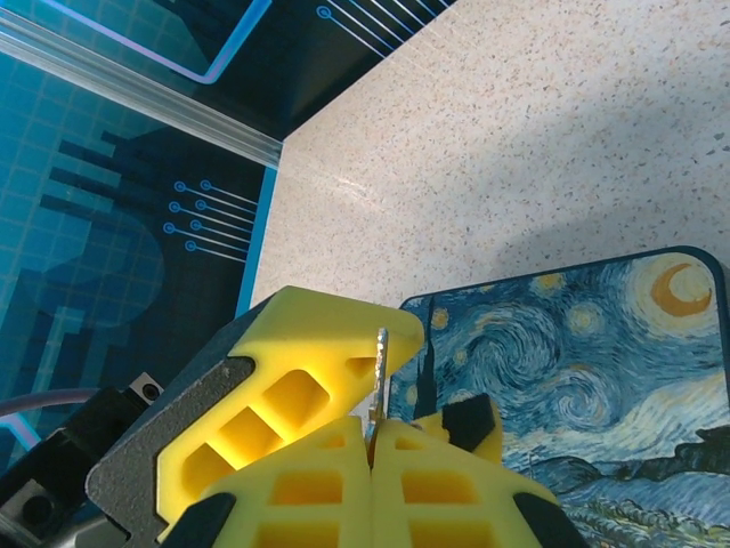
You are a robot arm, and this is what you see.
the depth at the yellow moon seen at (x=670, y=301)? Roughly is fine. 6 inches
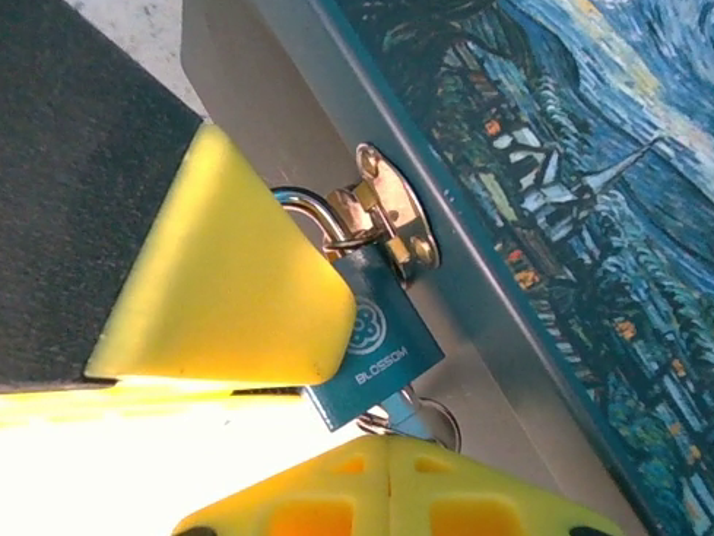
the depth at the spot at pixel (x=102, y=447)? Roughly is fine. 8 inches
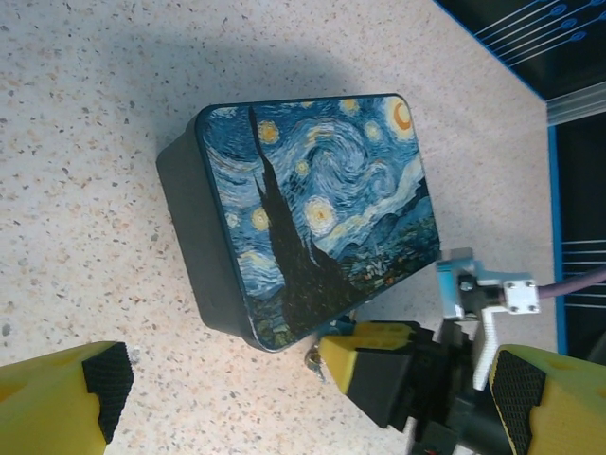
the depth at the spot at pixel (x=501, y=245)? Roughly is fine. 20 inches
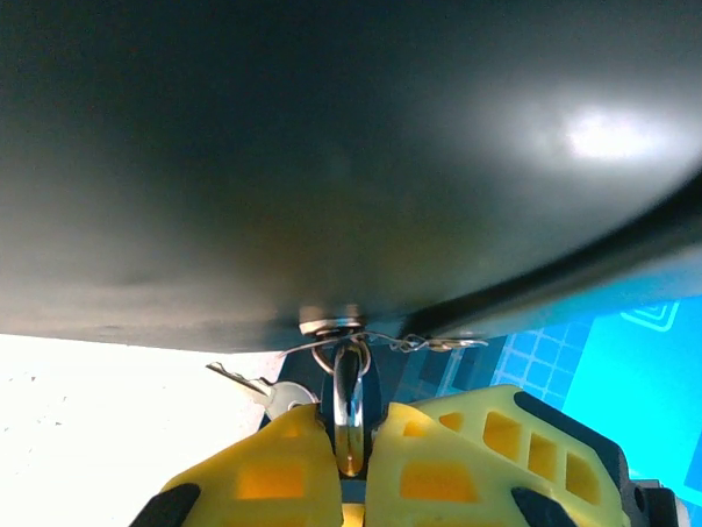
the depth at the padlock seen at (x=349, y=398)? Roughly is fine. 3 inches
